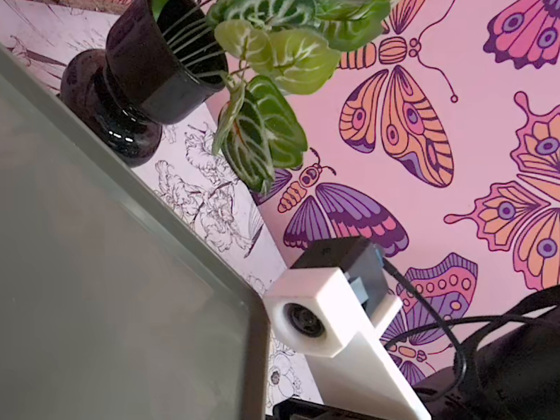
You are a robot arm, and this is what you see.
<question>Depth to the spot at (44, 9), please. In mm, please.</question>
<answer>525</answer>
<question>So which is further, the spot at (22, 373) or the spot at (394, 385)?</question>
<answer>spot at (394, 385)</answer>
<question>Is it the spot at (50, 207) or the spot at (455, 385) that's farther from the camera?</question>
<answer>spot at (455, 385)</answer>
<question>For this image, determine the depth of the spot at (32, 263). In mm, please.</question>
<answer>135</answer>
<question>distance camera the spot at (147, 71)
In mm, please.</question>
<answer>356</answer>
